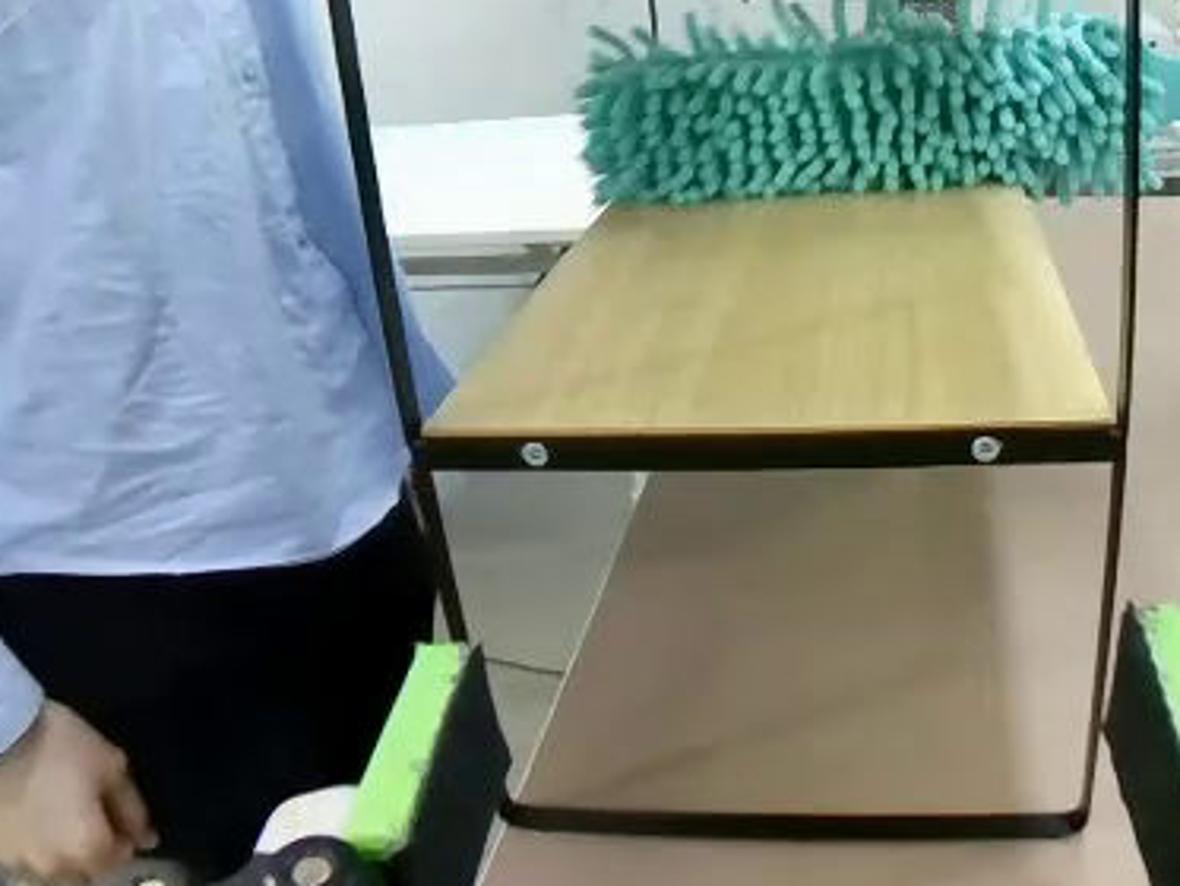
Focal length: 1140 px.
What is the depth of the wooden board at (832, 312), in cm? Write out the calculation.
True size ≈ 19.3 cm
Edge pixels: (514, 321), (1071, 307)
Size in the image = √((1071 − 514)² + (321 − 307)²) = 557 px
Distance = focal length × true size / size in the image = 1140 × 19.3 / 557 = 39.5 cm
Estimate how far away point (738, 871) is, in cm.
35.9
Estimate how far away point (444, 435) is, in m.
0.33
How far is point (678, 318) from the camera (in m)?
0.39
